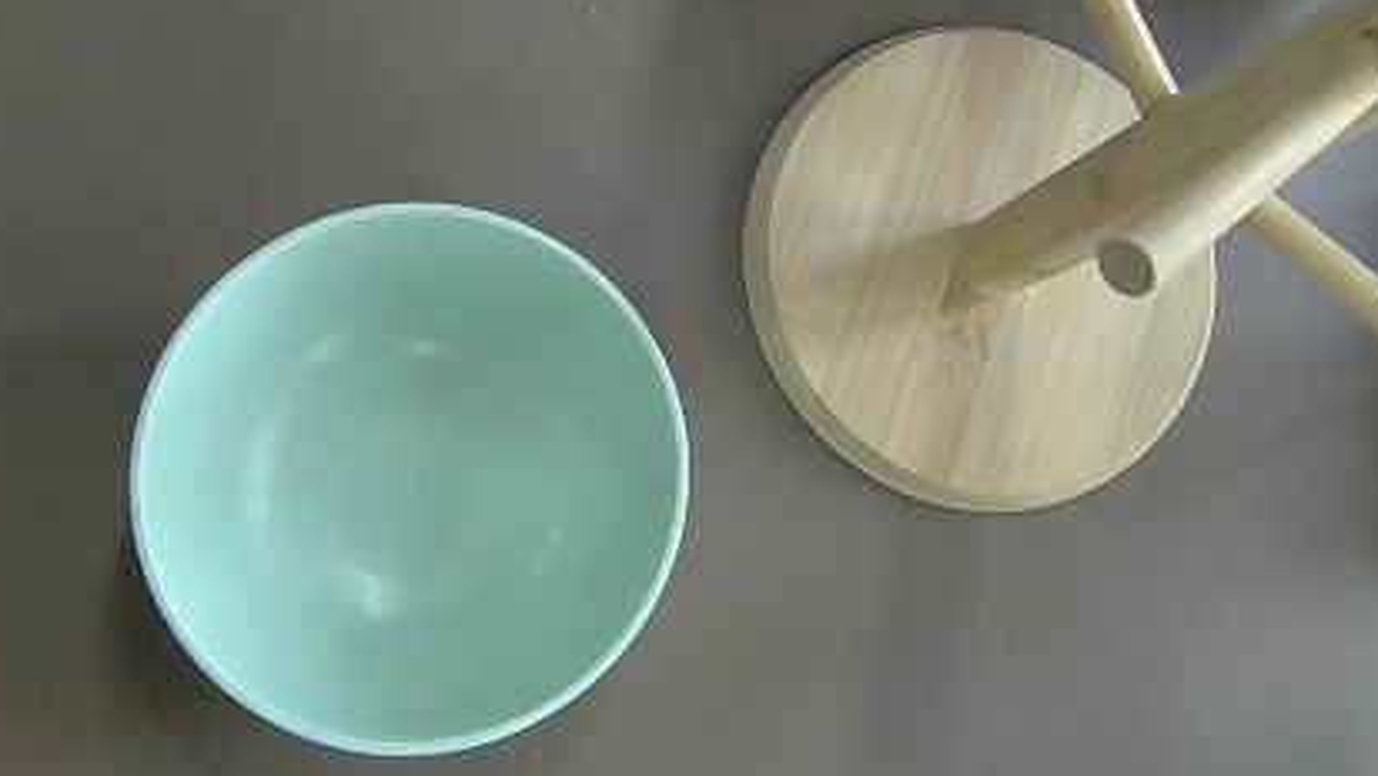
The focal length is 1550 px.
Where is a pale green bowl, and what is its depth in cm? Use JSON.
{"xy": [409, 463], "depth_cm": 42.2}
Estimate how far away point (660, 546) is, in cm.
38.7
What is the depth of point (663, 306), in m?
0.46
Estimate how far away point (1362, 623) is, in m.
0.48
